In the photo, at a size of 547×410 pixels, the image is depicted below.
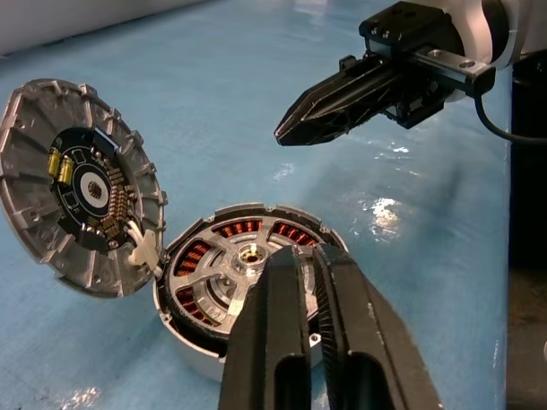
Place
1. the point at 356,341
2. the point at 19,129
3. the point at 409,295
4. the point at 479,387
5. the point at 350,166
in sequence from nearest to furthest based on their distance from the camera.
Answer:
the point at 356,341 → the point at 19,129 → the point at 479,387 → the point at 409,295 → the point at 350,166

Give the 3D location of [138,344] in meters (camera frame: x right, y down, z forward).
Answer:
(-0.070, 0.073, 0.181)

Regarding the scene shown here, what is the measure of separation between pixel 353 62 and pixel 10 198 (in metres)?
0.17

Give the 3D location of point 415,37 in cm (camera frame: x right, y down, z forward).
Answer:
(7.2, -8.6, 17.9)

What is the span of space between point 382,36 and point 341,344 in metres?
0.17

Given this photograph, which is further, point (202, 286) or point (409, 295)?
point (409, 295)

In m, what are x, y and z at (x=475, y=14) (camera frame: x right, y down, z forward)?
(0.107, -0.101, 0.186)

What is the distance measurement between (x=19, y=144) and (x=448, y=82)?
183 millimetres

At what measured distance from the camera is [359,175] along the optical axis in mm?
283

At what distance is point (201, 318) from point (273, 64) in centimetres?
38.9

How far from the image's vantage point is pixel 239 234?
0.614ft

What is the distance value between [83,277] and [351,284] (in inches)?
3.98

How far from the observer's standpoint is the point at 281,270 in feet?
0.27

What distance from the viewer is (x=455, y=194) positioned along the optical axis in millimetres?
271

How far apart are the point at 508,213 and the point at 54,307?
11.94 inches

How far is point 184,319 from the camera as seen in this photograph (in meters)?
0.15

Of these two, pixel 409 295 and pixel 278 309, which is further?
pixel 409 295

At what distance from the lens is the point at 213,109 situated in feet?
1.21

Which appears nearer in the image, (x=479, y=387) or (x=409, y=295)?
(x=479, y=387)

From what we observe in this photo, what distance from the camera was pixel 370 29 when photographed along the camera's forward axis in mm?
191

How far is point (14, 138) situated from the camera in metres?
0.12

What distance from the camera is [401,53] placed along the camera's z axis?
0.18m

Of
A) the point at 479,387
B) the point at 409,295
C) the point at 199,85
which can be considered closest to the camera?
the point at 479,387
